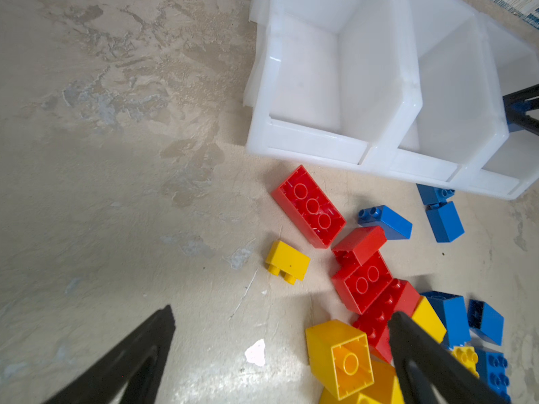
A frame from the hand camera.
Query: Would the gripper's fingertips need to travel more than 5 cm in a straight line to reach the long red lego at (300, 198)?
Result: yes
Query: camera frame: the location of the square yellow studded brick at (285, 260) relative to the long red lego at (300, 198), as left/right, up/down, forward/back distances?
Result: 1.4 cm left; 4.7 cm down; 0.9 cm back
